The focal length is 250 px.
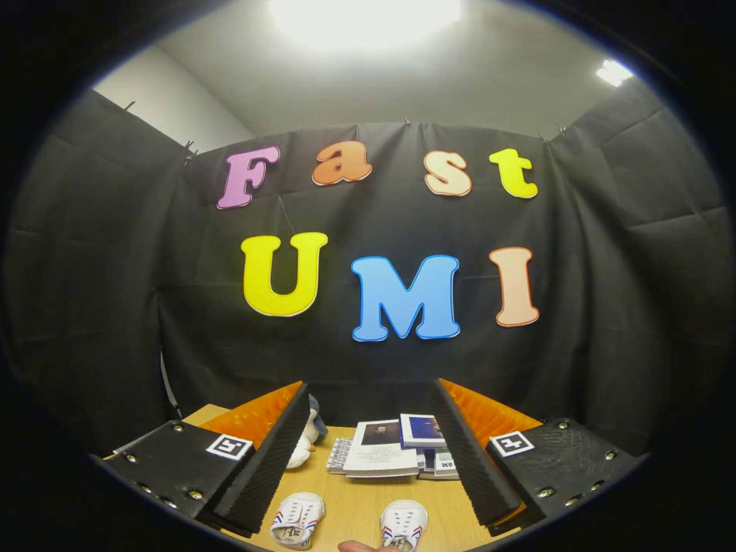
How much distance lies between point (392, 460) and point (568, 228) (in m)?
1.039

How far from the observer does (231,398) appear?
78.9cm

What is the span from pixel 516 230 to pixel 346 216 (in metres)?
0.612

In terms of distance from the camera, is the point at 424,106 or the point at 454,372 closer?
the point at 454,372

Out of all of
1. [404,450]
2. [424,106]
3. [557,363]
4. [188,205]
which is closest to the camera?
[404,450]

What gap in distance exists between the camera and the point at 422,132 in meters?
0.908

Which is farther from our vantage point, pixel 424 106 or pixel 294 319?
pixel 424 106

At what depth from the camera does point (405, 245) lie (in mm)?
806

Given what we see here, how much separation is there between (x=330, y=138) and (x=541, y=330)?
47.97 inches

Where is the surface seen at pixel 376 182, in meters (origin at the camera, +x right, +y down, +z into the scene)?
(0.032, -0.393, 0.866)

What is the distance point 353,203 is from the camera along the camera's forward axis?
85.7cm

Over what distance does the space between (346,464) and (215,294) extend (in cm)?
82.7

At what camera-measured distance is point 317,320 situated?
31.33 inches

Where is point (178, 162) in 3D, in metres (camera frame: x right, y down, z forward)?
(-1.179, -0.833, 1.067)

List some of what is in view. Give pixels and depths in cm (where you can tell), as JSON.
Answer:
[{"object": "wooden table", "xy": [348, 502]}, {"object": "plush toy", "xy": [306, 441], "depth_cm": 50.8}]

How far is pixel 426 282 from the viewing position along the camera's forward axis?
30.34 inches

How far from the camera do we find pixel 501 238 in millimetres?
779

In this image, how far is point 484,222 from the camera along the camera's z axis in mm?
796
